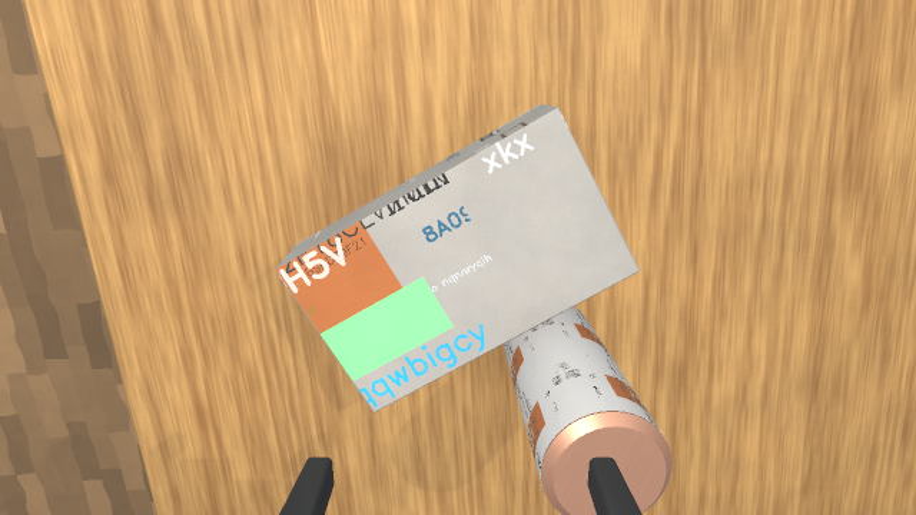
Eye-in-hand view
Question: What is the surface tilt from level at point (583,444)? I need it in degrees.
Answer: 2

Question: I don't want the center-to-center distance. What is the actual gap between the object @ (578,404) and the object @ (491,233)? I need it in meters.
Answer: 0.006

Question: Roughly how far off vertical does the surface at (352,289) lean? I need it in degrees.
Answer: 90

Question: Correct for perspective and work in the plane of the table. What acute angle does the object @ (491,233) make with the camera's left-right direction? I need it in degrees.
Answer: 29

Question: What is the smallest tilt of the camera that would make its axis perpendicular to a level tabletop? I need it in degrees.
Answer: 16

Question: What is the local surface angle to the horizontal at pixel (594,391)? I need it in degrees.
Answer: 90

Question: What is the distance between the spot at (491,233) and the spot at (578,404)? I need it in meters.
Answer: 0.093

